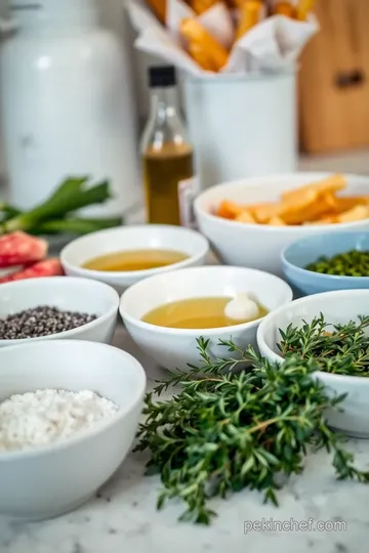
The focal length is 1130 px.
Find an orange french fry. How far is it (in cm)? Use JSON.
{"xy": [317, 187], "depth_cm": 94.7}
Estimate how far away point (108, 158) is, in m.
1.13
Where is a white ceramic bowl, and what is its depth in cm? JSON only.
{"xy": [190, 288], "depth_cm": 88.1}
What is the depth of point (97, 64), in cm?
109.4
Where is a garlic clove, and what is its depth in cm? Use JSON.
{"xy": [242, 308], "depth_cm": 82.7}
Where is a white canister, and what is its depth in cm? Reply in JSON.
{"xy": [242, 125], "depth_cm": 106.6}
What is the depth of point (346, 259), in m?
0.86
